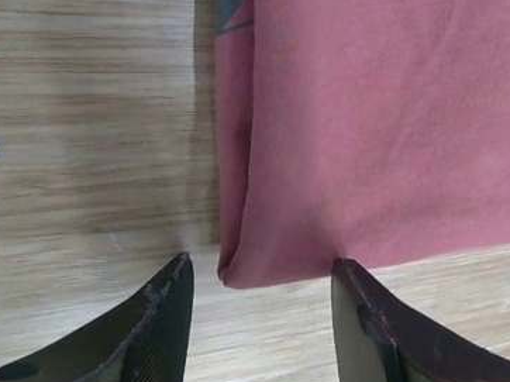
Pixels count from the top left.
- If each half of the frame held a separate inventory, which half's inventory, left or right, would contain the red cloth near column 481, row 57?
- right
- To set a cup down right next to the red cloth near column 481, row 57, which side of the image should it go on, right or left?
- right
